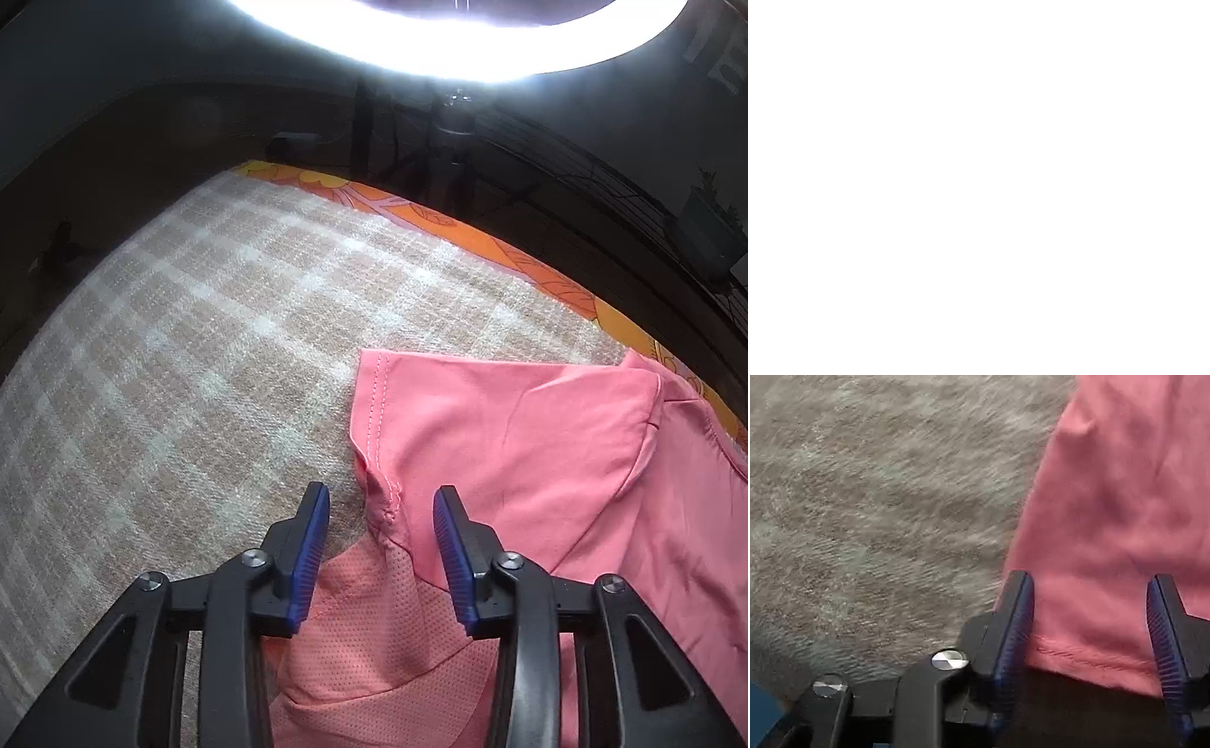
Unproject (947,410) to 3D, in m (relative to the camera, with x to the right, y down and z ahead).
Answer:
(-0.016, -0.064, 0.168)

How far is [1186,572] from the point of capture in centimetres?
11.9

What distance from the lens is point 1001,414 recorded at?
0.541 ft

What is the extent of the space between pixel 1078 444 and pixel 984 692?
10.2 centimetres

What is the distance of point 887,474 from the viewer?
0.504ft

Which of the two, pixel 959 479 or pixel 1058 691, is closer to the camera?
pixel 1058 691

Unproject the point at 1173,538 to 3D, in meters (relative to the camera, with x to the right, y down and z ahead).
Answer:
(0.063, -0.006, 0.125)

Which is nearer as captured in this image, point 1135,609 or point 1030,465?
point 1135,609

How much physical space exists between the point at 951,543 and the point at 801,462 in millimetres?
77

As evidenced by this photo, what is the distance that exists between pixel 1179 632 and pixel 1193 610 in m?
0.04

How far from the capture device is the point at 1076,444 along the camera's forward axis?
0.14 m

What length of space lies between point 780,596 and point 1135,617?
119 mm

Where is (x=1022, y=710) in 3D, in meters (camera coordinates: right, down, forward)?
(0.010, 0.044, 0.116)

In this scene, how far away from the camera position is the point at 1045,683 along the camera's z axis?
4.51 inches

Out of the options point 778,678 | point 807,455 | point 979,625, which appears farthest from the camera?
point 807,455

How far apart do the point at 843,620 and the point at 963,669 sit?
62 millimetres

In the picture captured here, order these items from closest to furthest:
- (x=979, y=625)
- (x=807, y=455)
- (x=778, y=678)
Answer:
(x=979, y=625), (x=778, y=678), (x=807, y=455)

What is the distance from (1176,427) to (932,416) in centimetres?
10.4

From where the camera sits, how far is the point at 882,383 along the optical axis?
0.18m

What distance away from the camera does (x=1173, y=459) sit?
0.456 ft

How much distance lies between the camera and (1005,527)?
140mm

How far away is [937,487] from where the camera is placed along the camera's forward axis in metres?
0.15
